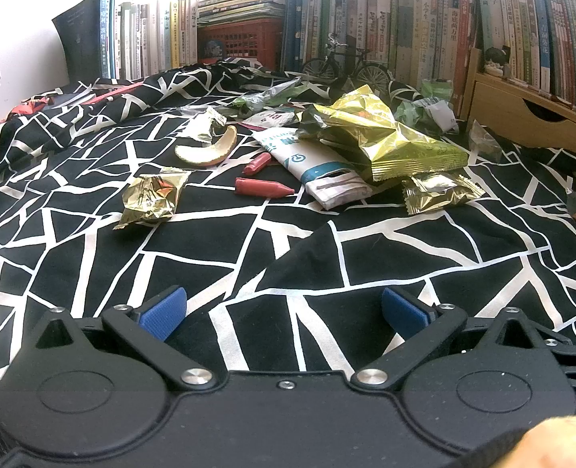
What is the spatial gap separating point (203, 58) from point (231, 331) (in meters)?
0.69

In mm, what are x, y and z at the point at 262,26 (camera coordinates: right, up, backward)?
(-50, 411, -491)

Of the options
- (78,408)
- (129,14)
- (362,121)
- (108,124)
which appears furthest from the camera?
(129,14)

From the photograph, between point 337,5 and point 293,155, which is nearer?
point 293,155

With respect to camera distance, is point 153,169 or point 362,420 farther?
point 153,169

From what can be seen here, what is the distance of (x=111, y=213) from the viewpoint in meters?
0.21

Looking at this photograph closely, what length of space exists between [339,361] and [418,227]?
0.12m

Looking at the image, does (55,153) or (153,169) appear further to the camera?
(55,153)

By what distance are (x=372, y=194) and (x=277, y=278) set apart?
4.23 inches

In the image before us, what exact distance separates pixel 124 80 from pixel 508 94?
66.5cm

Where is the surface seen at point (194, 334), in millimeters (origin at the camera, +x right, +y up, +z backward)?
(-46, -51, -139)

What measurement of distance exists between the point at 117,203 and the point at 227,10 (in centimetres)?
54.9

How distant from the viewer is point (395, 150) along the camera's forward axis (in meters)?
0.19

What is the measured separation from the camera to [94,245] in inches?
7.31

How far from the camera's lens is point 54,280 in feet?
0.53

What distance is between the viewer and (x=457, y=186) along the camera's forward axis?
0.697 feet

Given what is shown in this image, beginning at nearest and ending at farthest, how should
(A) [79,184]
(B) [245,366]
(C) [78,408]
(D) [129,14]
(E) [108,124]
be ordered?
(C) [78,408]
(B) [245,366]
(A) [79,184]
(E) [108,124]
(D) [129,14]

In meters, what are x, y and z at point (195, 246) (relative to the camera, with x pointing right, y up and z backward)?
(-0.060, -0.008, -0.187)

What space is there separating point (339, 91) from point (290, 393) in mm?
447

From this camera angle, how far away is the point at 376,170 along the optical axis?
0.620ft

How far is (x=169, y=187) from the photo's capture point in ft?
0.69

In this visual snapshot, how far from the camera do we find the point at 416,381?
57mm

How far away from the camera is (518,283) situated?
0.15 meters
